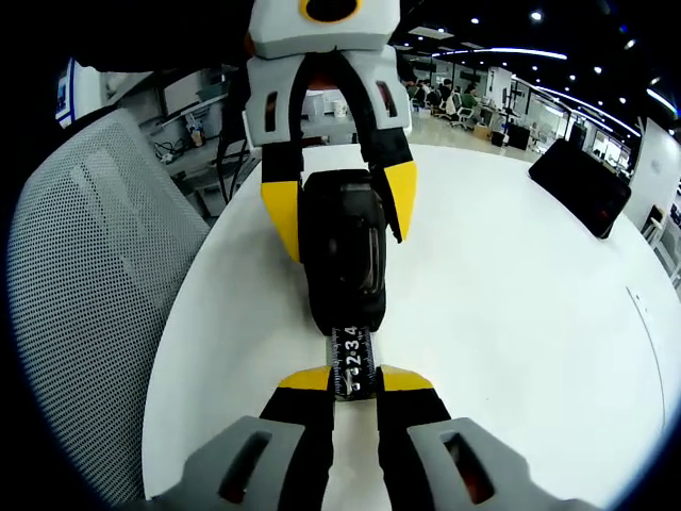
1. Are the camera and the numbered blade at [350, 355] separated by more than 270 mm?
no
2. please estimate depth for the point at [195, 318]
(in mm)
Looks like 150 mm.
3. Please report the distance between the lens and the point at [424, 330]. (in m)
That's 0.143 m.
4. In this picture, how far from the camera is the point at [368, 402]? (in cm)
10.9 cm or so.
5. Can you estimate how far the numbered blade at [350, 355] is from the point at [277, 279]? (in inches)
Just about 3.7 in.
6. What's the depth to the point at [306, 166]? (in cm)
That's 35.2 cm.
